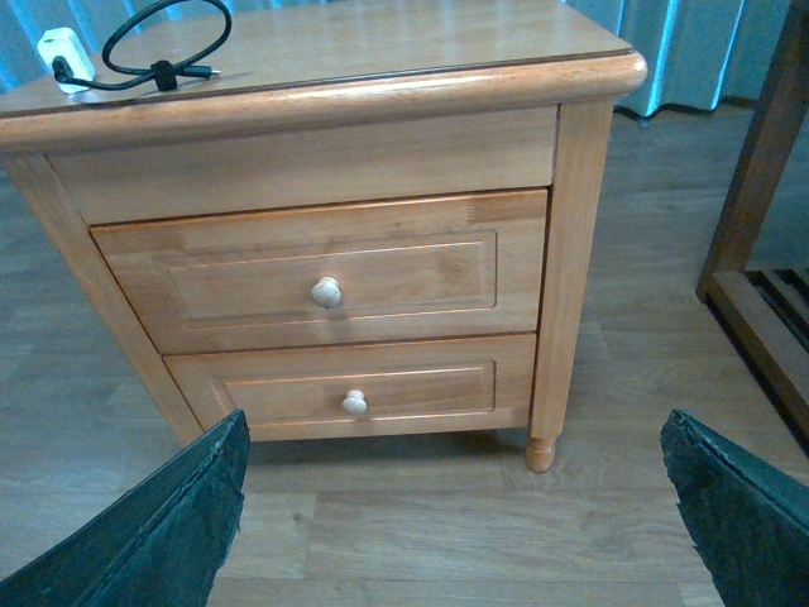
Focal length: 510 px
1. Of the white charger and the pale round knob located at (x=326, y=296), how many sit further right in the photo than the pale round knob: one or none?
none
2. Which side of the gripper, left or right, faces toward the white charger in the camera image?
left
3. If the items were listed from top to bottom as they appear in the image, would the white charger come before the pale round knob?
yes
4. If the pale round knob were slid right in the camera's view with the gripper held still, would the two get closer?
yes
